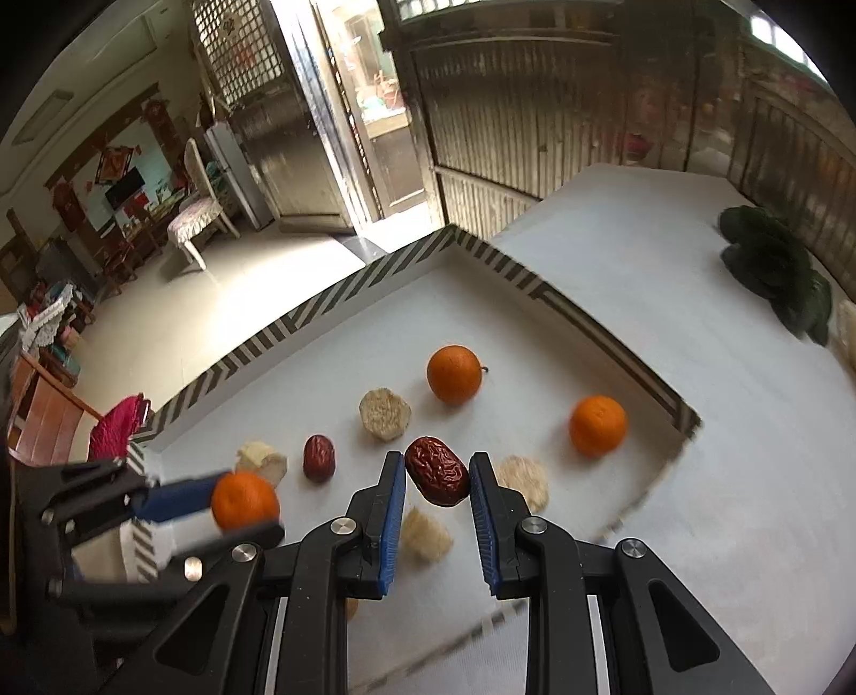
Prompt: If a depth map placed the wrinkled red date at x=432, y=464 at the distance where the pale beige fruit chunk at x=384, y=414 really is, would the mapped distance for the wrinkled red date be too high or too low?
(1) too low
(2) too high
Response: 2

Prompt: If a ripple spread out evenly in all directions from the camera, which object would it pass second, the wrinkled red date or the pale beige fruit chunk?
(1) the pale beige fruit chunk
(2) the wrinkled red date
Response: 1

